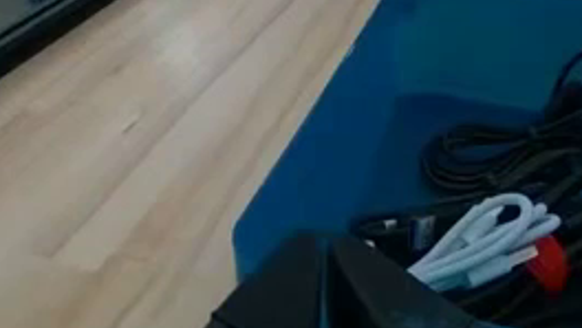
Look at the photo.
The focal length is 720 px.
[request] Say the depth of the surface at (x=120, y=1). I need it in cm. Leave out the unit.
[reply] 56.2
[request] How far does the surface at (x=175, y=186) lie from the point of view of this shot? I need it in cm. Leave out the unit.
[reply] 35.3
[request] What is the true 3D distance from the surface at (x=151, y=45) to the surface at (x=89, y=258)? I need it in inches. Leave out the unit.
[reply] 8.8
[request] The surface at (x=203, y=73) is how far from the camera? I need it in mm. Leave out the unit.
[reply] 457
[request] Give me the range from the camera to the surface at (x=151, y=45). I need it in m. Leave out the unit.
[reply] 0.493
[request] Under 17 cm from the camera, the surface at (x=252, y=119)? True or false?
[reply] false
